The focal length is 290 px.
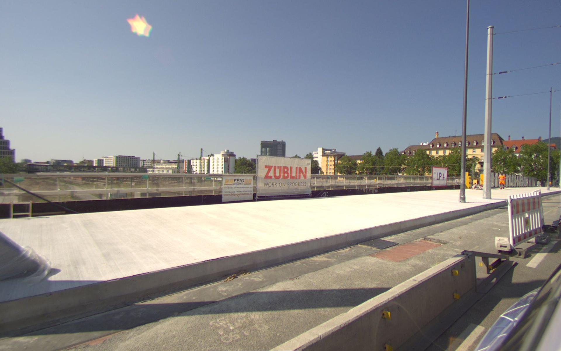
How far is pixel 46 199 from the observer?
7.92 metres

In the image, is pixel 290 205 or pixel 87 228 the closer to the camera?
pixel 87 228

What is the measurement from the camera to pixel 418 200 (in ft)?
45.3

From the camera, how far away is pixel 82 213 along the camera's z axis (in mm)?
8404

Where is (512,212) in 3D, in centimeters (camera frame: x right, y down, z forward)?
(456, 76, 560)

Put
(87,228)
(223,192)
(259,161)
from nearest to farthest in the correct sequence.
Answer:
1. (87,228)
2. (223,192)
3. (259,161)

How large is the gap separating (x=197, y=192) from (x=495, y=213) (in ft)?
39.3

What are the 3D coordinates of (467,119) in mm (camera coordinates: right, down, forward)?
(9294, -2459, 14100)

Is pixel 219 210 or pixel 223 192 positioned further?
pixel 223 192

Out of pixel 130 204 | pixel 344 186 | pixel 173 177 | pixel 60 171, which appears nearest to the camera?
pixel 60 171

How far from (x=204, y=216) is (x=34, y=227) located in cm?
357

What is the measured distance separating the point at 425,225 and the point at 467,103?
848 centimetres

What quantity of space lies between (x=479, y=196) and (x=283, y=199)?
13.0 meters

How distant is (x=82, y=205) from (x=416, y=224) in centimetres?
988

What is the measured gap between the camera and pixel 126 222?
6841 millimetres

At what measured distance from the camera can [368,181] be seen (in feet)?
59.8

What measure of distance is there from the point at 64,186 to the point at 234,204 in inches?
198

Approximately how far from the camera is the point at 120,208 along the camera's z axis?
29.9 ft

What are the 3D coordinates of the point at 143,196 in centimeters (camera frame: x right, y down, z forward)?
(-440, 78, 958)

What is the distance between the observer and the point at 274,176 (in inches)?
513

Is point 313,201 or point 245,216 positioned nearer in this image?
point 245,216

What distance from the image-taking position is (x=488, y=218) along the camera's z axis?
9.89 metres

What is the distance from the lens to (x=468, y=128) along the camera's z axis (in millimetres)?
14087
